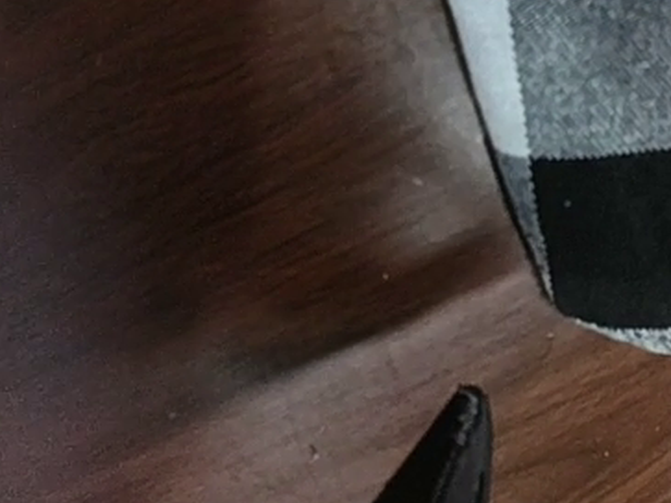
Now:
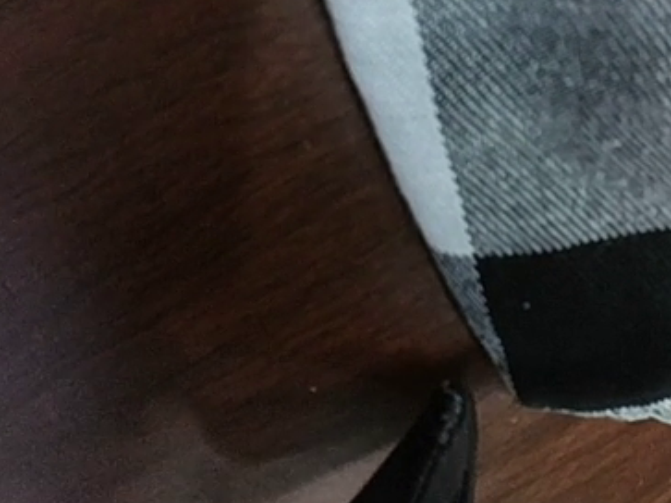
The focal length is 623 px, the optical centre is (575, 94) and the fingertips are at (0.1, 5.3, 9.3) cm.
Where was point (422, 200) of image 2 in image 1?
[493, 106]
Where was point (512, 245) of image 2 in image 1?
[561, 150]
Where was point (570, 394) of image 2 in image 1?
[599, 306]
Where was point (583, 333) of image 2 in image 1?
[613, 238]
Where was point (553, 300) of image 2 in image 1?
[590, 201]
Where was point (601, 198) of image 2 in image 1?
[633, 117]
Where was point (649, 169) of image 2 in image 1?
out of view
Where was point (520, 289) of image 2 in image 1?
[563, 189]
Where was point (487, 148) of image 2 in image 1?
[546, 67]
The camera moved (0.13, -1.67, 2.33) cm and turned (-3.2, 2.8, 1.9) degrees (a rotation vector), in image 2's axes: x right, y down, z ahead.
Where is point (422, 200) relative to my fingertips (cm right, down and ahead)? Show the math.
Match in image 1: (493, 106)
Lens distortion: small
Corrected for the turn = (493, 106) rotated by (3.2, -2.8, -1.9) degrees = (462, 74)
Disparity in y = 74 − 200 = -126 px
Pixels from centre = 74 − 94 = -20 px
Depth = (focal length × move down − pixels from centre × move ahead) / disparity = (623 × (-1.67) − (-20) × 2.33) / (-126) = (-1040.41 − (-46.6)) / (-126) = -993.81 / (-126) = 7.9 cm
Right of the camera = (x − centre x) × depth / focal length = (422 − 575) × 7.9 / 623 = -1.9 cm
Down from the camera = (y − centre y) × depth / focal length = (200 − 94) × 7.9 / 623 = 1.3 cm
Offset = (right, down, depth) − fingertips = (-1.9, 1.3, 7.9) − (0.1, 5.3, 9.3) = (-2.0, -4.0, -1.4) cm
Would the fingertips close on that exact spot? no
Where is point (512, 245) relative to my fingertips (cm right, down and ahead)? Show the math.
Match in image 1: (561, 150)
Lens distortion: small
Corrected for the turn = (561, 150) rotated by (3.2, -2.8, -1.9) degrees = (532, 116)
Disparity in y = 116 − 245 = -129 px
Pixels from centre = 116 − 94 = 22 px
Depth = (focal length × move down − pixels from centre × move ahead) / disparity = (623 × (-1.67) − 22 × 2.33) / (-129) = (-1040.41 − 51.26) / (-129) = -1091.67 / (-129) = 8.5 cm
Right of the camera = (x − centre x) × depth / focal length = (512 − 575) × 8.5 / 623 = -0.9 cm
Down from the camera = (y − centre y) × depth / focal length = (245 − 94) × 8.5 / 623 = 2.1 cm
Offset = (right, down, depth) − fingertips = (-0.9, 2.1, 8.5) − (0.1, 5.3, 9.3) = (-1.0, -3.2, -0.8) cm
Would the fingertips close on that exact spot? no
